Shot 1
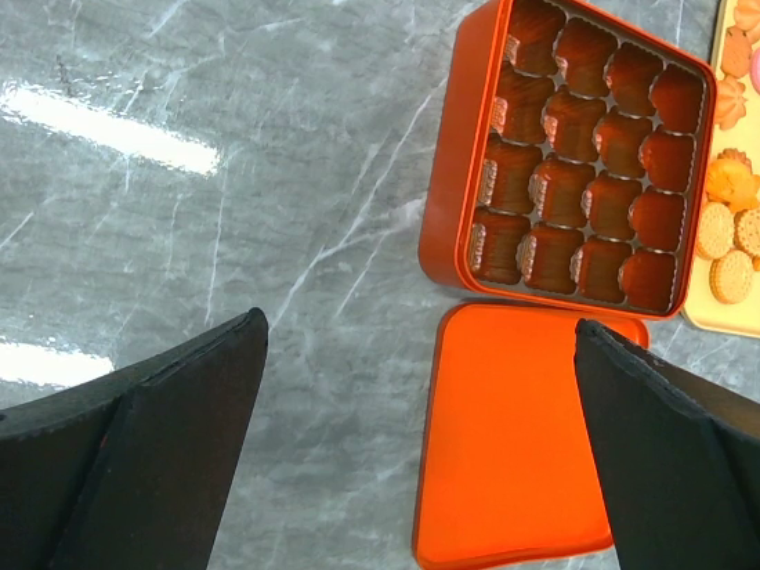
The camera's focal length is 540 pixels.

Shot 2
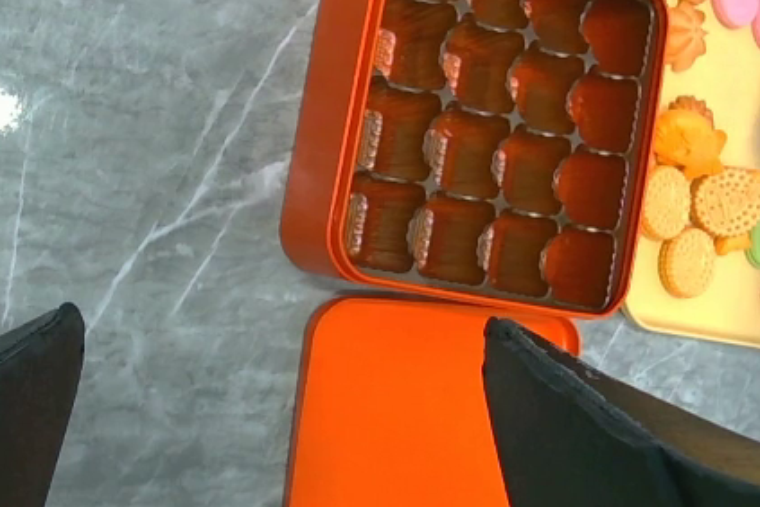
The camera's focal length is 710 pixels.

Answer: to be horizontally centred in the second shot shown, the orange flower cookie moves left.
